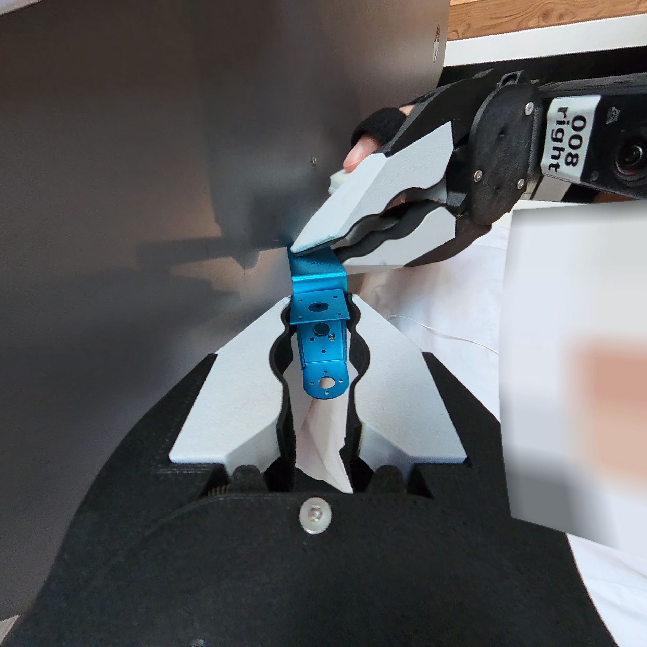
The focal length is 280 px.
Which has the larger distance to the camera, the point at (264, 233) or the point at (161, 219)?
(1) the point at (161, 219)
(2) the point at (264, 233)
2
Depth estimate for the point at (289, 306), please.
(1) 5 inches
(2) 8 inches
1
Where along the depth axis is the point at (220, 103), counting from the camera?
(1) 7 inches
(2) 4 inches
2
